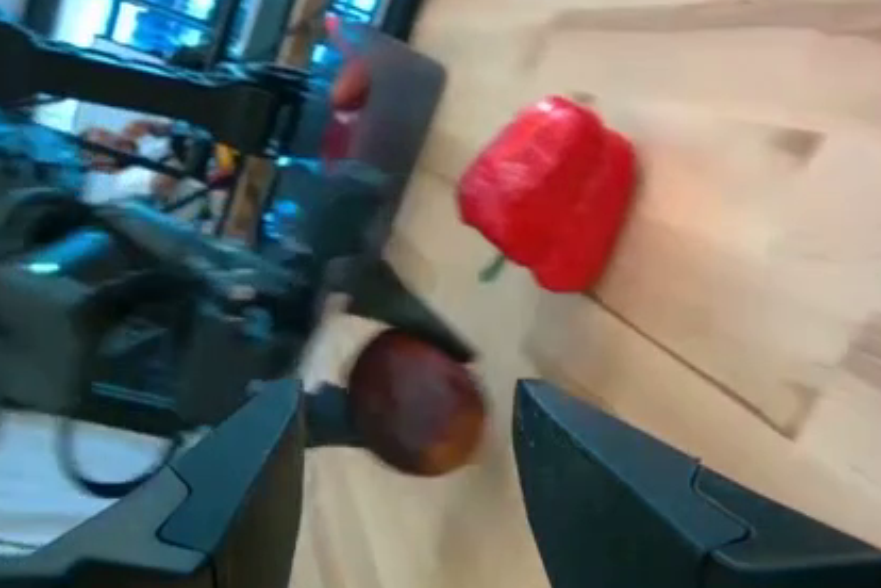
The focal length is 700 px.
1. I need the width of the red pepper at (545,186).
Around 6.7 centimeters.
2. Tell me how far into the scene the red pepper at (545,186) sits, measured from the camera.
Around 28.7 centimeters.
